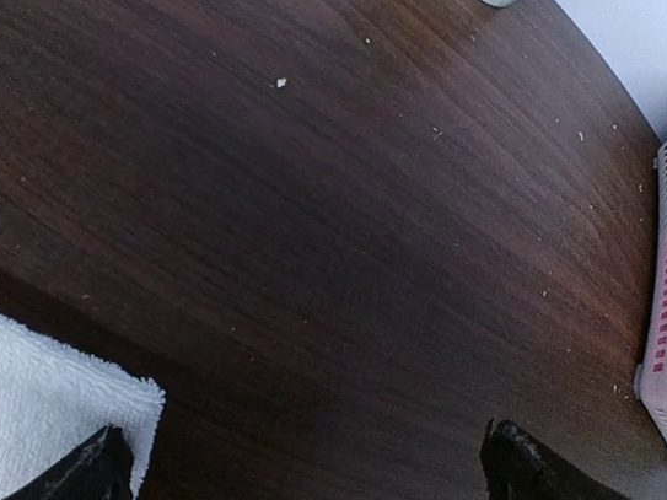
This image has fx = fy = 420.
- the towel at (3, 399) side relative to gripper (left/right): Left
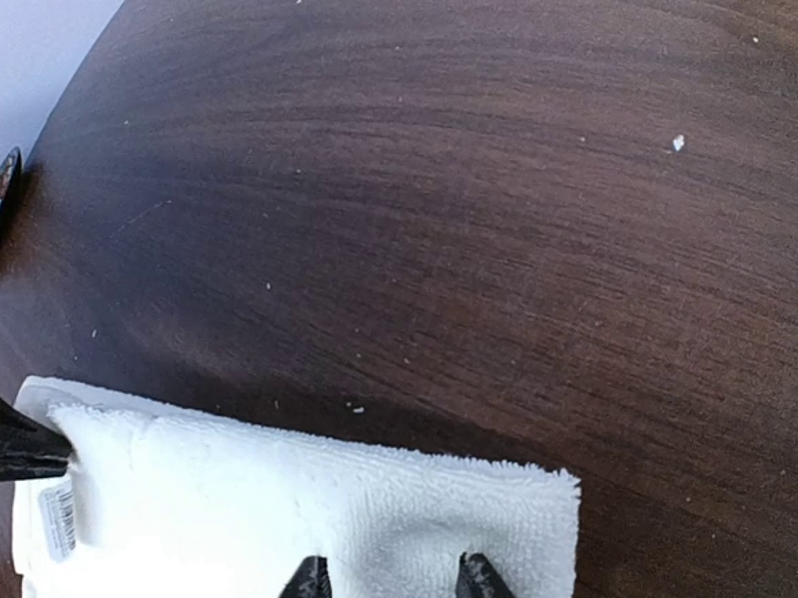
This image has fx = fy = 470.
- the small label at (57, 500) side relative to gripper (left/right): Left
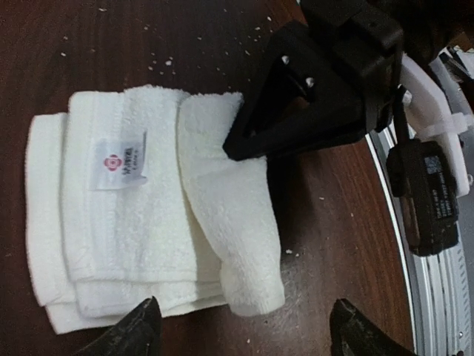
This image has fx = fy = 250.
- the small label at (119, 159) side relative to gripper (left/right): Left
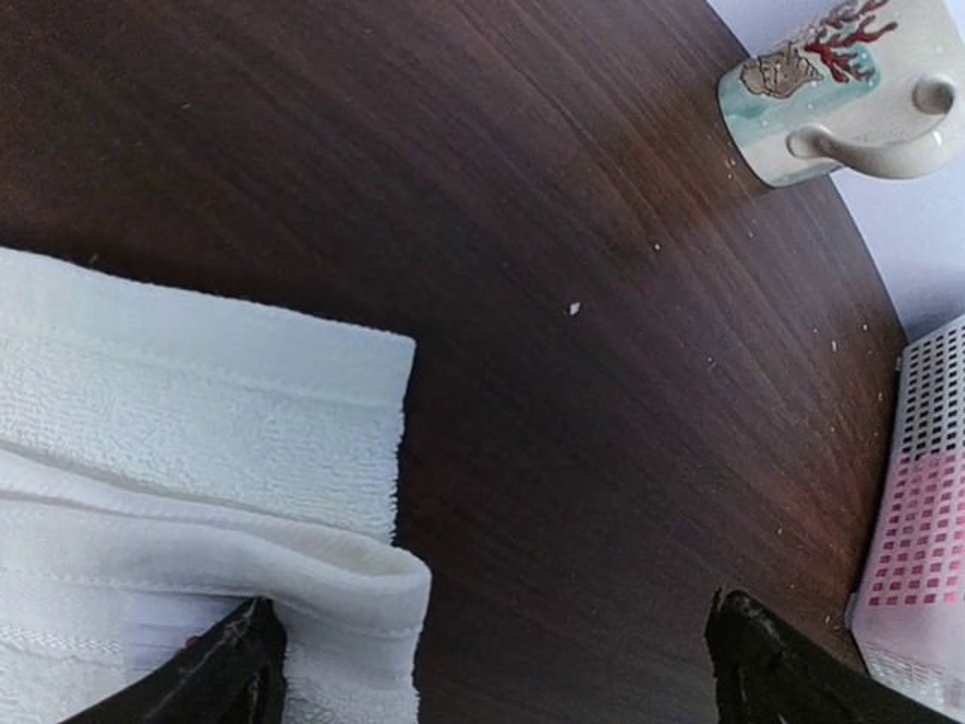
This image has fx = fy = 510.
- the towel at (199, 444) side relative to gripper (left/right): Left
